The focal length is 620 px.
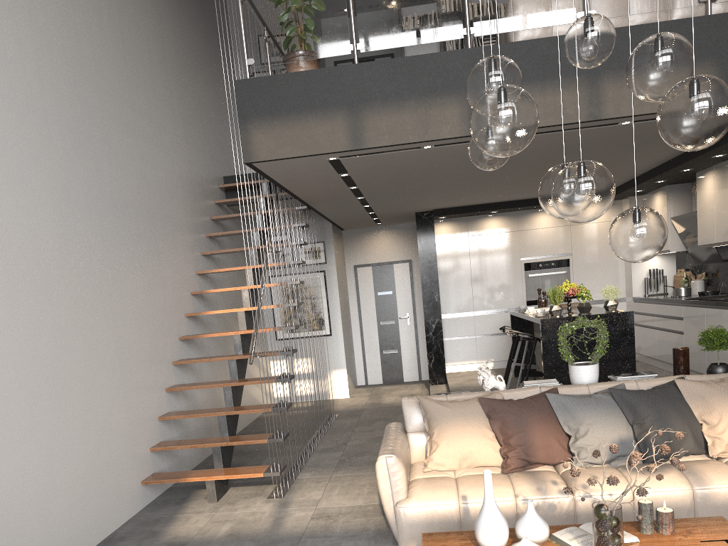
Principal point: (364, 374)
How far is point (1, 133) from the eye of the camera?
3.77 meters

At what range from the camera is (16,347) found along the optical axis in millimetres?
3746

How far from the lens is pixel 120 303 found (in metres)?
5.07

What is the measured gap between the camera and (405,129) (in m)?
4.58

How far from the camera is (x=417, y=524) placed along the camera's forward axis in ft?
11.9

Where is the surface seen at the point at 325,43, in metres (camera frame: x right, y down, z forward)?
(-0.29, -2.46, 4.62)

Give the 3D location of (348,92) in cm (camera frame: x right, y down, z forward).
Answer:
(-12, -207, 458)

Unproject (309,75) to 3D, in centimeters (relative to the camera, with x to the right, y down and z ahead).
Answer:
(-40, -220, 459)

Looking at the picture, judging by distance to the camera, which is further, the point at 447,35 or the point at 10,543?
the point at 447,35

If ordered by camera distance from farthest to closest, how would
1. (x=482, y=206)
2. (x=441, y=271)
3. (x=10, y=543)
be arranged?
(x=441, y=271) → (x=482, y=206) → (x=10, y=543)

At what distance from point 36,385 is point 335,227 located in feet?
20.9

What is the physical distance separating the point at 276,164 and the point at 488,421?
8.49ft

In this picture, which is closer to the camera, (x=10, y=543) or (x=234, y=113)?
(x=10, y=543)

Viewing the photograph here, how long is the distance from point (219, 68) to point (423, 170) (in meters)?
4.19

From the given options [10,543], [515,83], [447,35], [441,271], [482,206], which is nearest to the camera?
[515,83]

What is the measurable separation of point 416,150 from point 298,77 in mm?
1037

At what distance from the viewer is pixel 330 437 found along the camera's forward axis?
7052 mm

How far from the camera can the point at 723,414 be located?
12.7 feet

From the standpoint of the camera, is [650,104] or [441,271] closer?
[650,104]

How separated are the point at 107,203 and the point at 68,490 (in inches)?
90.8

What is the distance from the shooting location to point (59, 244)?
14.0ft

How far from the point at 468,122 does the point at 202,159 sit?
12.9 ft

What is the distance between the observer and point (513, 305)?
30.5 feet
